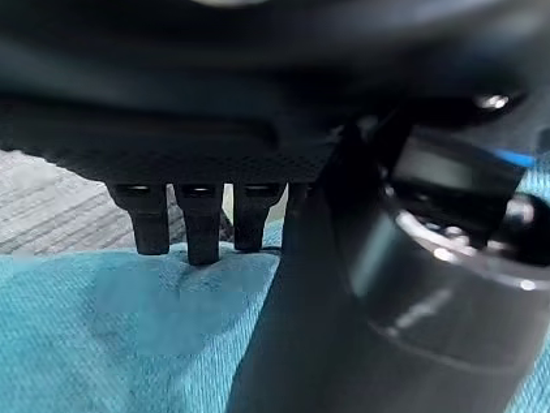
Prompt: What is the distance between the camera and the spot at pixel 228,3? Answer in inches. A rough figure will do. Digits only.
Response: 2

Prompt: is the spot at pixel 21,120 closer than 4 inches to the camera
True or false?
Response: True.

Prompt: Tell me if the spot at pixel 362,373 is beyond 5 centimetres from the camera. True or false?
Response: True.

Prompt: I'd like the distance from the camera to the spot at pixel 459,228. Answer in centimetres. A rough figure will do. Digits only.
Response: 6

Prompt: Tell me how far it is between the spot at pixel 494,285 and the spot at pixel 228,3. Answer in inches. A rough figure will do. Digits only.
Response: 2

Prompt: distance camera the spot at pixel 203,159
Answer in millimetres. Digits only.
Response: 80

